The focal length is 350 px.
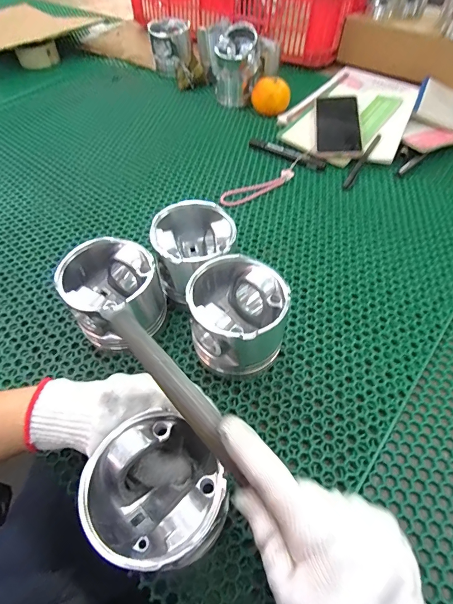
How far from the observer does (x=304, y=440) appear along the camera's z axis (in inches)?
12.84

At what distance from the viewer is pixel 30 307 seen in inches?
16.67

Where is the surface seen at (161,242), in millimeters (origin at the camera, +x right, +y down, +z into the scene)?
(-70, -64, 378)

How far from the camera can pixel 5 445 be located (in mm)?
257

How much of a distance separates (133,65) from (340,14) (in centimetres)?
49.1

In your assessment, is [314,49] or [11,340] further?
[314,49]

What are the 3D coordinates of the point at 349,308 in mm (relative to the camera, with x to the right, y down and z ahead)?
(147, 8, 418)

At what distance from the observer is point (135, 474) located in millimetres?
253

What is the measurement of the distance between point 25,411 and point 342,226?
44.2 centimetres

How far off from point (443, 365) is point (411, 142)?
1.348 feet

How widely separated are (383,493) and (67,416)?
0.884ft

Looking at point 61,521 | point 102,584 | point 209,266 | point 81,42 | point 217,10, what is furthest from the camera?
point 81,42

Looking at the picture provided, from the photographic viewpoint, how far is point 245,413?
34.3 centimetres

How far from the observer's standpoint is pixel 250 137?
0.649 m

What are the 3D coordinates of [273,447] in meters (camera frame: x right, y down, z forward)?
(0.043, 0.135, 0.323)

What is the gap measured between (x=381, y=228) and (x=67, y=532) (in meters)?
0.575

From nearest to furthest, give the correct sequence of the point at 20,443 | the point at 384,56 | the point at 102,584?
1. the point at 20,443
2. the point at 102,584
3. the point at 384,56

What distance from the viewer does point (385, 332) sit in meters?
0.397

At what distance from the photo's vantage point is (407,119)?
61.5 centimetres

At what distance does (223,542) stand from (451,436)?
229mm

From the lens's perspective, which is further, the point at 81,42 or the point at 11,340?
the point at 81,42

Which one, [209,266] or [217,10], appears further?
[217,10]

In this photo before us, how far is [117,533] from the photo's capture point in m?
0.244
